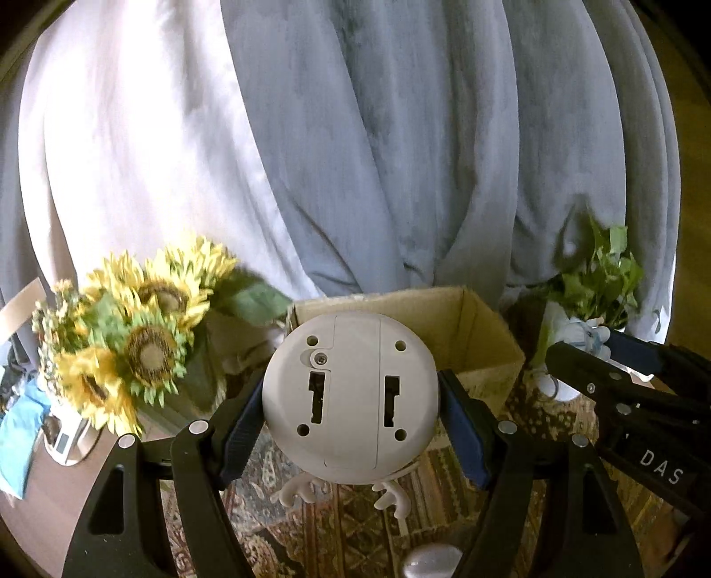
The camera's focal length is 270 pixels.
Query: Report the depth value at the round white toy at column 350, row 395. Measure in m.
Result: 0.088m
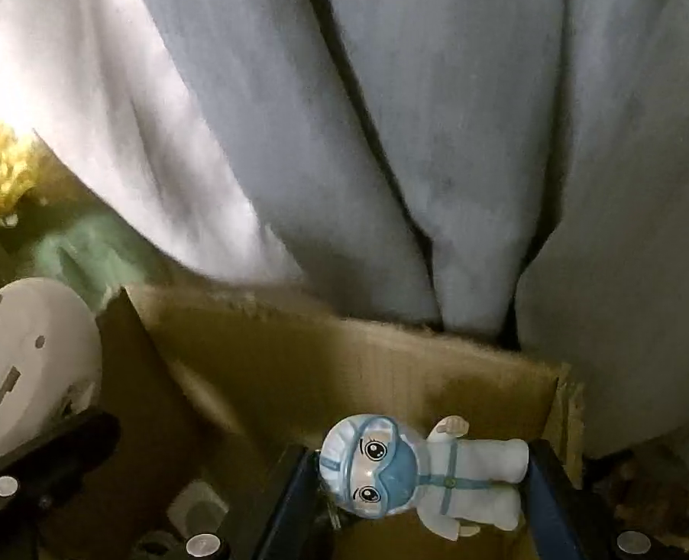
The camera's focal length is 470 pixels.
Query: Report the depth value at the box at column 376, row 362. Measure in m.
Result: 0.199m
